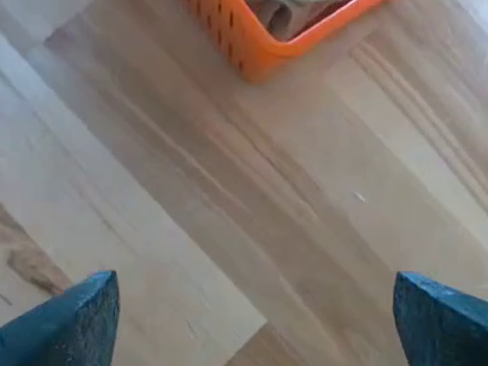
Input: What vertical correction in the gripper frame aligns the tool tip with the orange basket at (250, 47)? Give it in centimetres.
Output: 5.3 cm up.
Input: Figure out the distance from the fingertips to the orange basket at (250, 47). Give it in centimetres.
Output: Approximately 8.4 cm.
